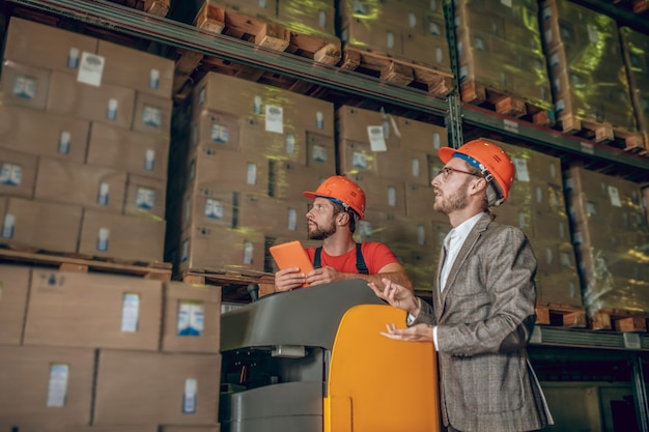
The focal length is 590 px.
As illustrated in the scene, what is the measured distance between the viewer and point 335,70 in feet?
14.4

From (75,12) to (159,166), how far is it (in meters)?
1.07

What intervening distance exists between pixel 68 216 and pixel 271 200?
1239 mm

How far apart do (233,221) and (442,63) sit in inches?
91.1

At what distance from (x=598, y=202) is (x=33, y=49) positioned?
15.5 ft

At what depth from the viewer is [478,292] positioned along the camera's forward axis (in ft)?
7.83

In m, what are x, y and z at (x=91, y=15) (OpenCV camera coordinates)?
(-1.42, -1.23, 3.60)

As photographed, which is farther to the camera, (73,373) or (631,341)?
(631,341)

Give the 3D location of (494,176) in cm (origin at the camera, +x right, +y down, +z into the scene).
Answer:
(78, -18, 272)

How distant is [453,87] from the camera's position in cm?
492

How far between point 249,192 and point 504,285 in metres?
1.93

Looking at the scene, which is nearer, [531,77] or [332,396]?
[332,396]

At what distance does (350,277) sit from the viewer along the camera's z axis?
3529mm

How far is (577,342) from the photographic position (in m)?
4.89

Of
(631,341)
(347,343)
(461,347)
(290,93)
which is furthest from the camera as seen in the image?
(631,341)

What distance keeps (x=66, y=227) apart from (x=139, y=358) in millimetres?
912

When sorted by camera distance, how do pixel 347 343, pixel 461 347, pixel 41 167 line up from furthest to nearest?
pixel 41 167 → pixel 347 343 → pixel 461 347

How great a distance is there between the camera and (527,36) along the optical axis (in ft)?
17.6

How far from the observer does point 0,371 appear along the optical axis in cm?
231

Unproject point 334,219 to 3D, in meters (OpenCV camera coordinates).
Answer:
(0.06, 0.02, 3.87)

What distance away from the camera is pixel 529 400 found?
2201 millimetres

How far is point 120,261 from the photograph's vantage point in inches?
127

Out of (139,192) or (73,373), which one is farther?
(139,192)
